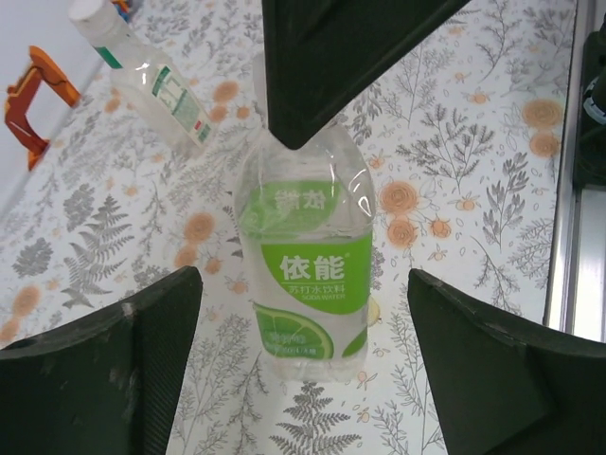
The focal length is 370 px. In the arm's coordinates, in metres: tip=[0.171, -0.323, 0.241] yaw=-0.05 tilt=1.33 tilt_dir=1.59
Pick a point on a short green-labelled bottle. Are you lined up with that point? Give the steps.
Short green-labelled bottle: at (308, 275)
Spot straight below the gripper: (303, 276)
Offset right in the picture: about 0.002 m
Offset up in the picture: about 0.001 m
Picture right, in the arm's axes = (cos(yaw), sin(yaw)) = (cos(-0.05), sin(-0.05)) = (0.999, -0.050)
Picture up, in the arm's axes = (-sin(yaw), cos(yaw)) = (0.050, 0.999)
Move = offset right * picture right + offset up * picture up = 0.002 * (0.999, -0.050) + 0.001 * (0.050, 0.999) = (0.002, 0.001) m
New position = tip + move = (0.171, -0.323) + (0.002, 0.001) = (0.173, -0.322) m
Length of the move = sqrt(0.002^2 + 0.001^2) = 0.002 m
Lined up (within 0.02 m)? 0.002 < 0.02, so yes
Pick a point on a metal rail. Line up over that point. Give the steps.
Metal rail: at (578, 246)
Spot straight below the gripper: (303, 276)
Offset right in the picture: about 0.198 m
Offset up in the picture: about 0.087 m
Picture right, in the arm's axes = (cos(yaw), sin(yaw)) = (cos(-0.05), sin(-0.05)) = (0.999, -0.050)
Picture up, in the arm's axes = (-sin(yaw), cos(yaw)) = (0.050, 0.999)
Move = offset right * picture right + offset up * picture up = 0.198 * (0.999, -0.050) + 0.087 * (0.050, 0.999) = (0.202, 0.077) m
New position = tip + move = (0.171, -0.323) + (0.202, 0.077) = (0.373, -0.246) m
Length of the move = sqrt(0.202^2 + 0.077^2) = 0.216 m
Already lined up (within 0.02 m)? 0.216 >= 0.02, so no
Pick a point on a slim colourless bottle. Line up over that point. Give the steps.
Slim colourless bottle: at (152, 76)
Spot straight below the gripper: (303, 276)
Offset right in the picture: about -0.195 m
Offset up in the picture: about 0.273 m
Picture right, in the arm's axes = (cos(yaw), sin(yaw)) = (cos(-0.05), sin(-0.05)) = (0.999, -0.050)
Picture up, in the arm's axes = (-sin(yaw), cos(yaw)) = (0.050, 0.999)
Move = offset right * picture right + offset up * picture up = -0.195 * (0.999, -0.050) + 0.273 * (0.050, 0.999) = (-0.181, 0.282) m
New position = tip + move = (0.171, -0.323) + (-0.181, 0.282) = (-0.010, -0.041) m
Length of the move = sqrt((-0.181)^2 + 0.282^2) = 0.335 m
Already lined up (within 0.02 m)? 0.335 >= 0.02, so no
